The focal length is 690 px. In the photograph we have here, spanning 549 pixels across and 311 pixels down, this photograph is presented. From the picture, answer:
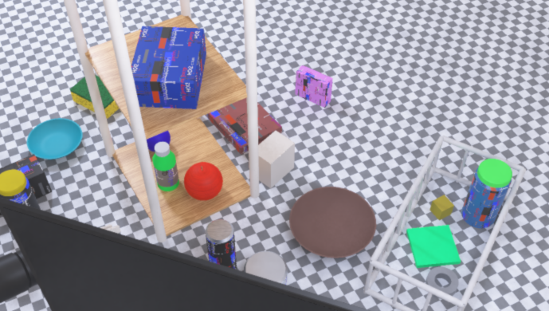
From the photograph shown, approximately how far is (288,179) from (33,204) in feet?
1.751

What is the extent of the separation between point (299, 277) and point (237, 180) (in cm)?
27.2

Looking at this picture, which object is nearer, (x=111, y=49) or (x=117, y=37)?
(x=117, y=37)

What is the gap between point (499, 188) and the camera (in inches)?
52.37

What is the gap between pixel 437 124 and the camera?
5.330ft

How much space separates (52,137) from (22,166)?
6.07 inches

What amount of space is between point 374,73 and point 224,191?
52.2cm

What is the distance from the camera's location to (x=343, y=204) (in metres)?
1.453

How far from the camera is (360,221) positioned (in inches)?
56.18

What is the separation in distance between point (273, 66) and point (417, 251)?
626 mm

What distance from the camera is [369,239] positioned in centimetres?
137.2

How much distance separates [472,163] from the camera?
154.6 centimetres

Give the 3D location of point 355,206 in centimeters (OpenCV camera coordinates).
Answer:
(17.0, 10.6, 144.3)

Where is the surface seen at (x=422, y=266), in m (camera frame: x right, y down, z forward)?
(0.294, 0.221, 1.368)

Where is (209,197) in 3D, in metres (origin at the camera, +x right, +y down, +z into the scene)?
(-0.134, 0.087, 1.434)

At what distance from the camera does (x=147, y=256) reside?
2.751 ft

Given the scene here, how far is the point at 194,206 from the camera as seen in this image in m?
1.456

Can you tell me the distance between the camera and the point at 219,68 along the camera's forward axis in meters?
1.297

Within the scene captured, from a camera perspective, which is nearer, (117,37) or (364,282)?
(117,37)

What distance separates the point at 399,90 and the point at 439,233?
428 mm
